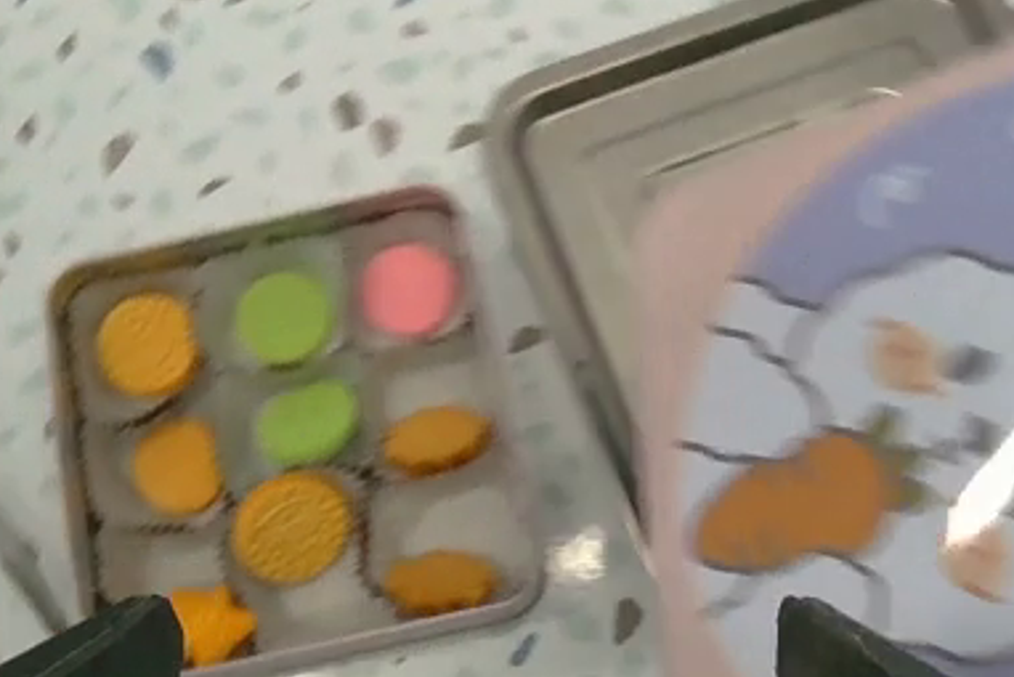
Hey, which is nearer the camera, the pink box or the metal tray?
Answer:
The pink box.
The cookie — how wide is it in reality?
Answer:
5.2cm.
Compute the depth of the cookie in camera coordinates.
Answer:
42.7cm.
dist the metal tray near column 779, row 94 to the cookie near column 293, row 524?
Answer:
30.4cm.
